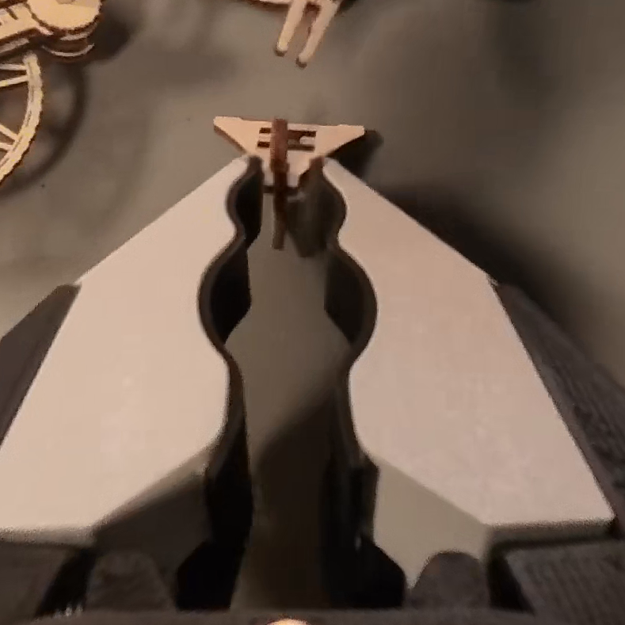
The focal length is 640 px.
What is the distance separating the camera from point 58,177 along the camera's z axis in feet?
0.53

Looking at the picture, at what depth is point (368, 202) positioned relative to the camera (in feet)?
0.38

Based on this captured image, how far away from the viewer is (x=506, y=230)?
0.16m

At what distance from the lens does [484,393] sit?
3.20 inches

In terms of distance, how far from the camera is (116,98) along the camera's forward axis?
0.552 ft
